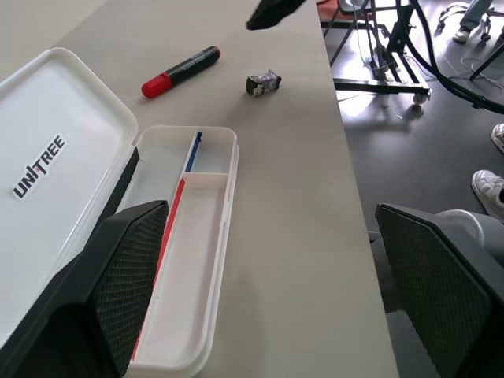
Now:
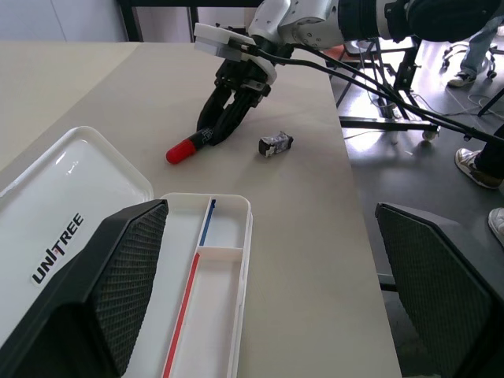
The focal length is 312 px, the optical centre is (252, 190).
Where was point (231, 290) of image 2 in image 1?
[216, 213]
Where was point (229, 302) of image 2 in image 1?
[214, 223]
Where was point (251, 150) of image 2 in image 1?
[238, 89]
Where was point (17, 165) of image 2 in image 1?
out of view
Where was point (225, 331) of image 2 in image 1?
[210, 248]
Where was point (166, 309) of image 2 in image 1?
hidden
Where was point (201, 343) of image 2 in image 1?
[187, 258]
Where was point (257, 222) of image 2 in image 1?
[243, 153]
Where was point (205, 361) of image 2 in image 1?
[190, 272]
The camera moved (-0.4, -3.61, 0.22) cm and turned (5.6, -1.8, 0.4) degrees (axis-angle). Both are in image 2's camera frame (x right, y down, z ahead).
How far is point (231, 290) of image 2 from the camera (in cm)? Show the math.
In image 1: (216, 213)
Lens distortion: small
Corrected for the turn = (216, 213) rotated by (-5.6, 1.8, -0.4) degrees = (226, 244)
Disparity in y = 244 - 290 = -46 px
Pixels from centre = 244 - 190 = 54 px
Depth = (focal length * move down - pixels from centre * move ahead) / disparity = (312 * (-3.61) - 54 * 0.22) / (-46) = (-1126.32 - 11.88) / (-46) = -1138.2 / (-46) = 24.7 cm
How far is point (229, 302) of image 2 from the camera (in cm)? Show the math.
In image 1: (214, 223)
Lens distortion: small
Corrected for the turn = (214, 223) rotated by (-5.6, 1.8, -0.4) degrees = (224, 254)
Disparity in y = 254 - 302 = -48 px
Pixels from centre = 254 - 190 = 64 px
Depth = (focal length * move down - pixels from centre * move ahead) / disparity = (312 * (-3.61) - 64 * 0.22) / (-48) = (-1126.32 - 14.08) / (-48) = -1140.4 / (-48) = 23.8 cm
